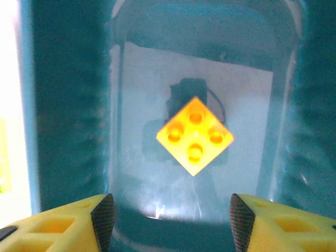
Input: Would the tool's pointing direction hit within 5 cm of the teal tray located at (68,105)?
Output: no
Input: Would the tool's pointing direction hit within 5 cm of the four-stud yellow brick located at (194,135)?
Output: yes
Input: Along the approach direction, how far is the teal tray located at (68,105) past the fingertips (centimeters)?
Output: 4.9 cm
